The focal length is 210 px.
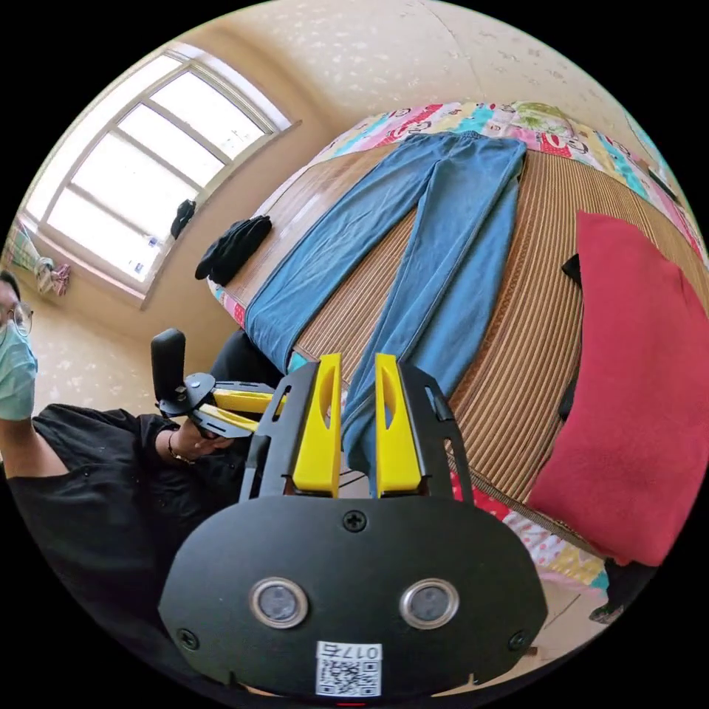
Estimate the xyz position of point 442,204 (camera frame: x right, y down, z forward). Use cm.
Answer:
(17.1, -30.9, 31.8)

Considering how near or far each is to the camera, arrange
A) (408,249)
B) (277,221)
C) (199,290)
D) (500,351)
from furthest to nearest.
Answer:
1. (199,290)
2. (277,221)
3. (408,249)
4. (500,351)

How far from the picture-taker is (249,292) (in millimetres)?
549

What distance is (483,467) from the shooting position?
0.184 metres

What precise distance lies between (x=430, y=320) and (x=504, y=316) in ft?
0.326

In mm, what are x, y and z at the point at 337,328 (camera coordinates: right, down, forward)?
(-31, -54, 328)

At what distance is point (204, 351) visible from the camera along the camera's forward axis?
61.26 inches

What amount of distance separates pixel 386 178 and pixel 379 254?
0.305 meters

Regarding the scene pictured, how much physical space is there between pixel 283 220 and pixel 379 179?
410 millimetres

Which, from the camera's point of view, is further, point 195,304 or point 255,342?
point 195,304

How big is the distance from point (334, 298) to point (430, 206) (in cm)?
27.0

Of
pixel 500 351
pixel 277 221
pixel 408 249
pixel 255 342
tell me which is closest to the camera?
pixel 500 351

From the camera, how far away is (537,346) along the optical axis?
0.637ft

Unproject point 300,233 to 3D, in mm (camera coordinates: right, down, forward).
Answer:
(-161, -377, 526)

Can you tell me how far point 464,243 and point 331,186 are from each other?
57.7 centimetres

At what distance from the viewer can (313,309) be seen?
35.6 centimetres

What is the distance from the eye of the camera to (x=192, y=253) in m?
1.081

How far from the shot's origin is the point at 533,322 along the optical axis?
203 mm

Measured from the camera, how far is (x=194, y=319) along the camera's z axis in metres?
1.355

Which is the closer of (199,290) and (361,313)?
(361,313)

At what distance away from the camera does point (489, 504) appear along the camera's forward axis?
0.169m

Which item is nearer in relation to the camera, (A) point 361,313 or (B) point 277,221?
(A) point 361,313

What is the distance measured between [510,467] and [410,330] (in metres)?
0.205
